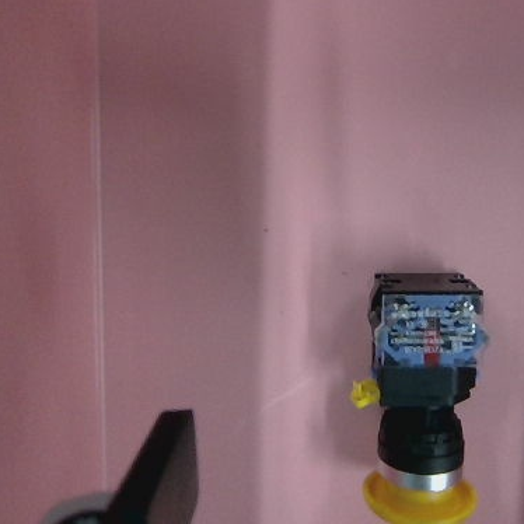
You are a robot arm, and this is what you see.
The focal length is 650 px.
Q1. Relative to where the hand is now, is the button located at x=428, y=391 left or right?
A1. right

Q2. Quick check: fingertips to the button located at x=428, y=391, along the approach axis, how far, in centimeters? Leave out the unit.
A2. 3.1

